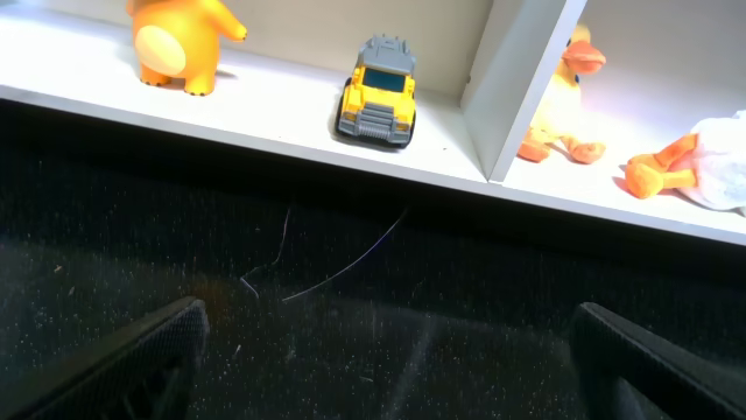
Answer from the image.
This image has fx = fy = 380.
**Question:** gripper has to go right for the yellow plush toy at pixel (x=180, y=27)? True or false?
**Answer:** false

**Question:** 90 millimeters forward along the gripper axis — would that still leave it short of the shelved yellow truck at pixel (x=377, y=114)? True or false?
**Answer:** true

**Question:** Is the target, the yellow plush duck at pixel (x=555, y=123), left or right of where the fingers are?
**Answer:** I'd say right.

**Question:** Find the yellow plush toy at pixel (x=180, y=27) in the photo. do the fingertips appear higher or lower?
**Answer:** In the photo, the fingertips appear lower than the yellow plush toy at pixel (x=180, y=27).

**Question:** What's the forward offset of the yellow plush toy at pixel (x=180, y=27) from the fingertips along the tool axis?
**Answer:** The yellow plush toy at pixel (x=180, y=27) is 23.9 centimeters ahead.

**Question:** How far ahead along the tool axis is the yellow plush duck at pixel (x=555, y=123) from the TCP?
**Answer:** Around 28.5 centimeters to go.

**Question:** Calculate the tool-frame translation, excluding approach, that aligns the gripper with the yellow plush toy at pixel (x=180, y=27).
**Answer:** To line the gripper up with the yellow plush toy at pixel (x=180, y=27) in its own frame, it should move 15.7 centimeters to the left and 7.2 centimeters up.

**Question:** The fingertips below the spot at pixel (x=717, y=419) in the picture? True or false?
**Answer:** False.

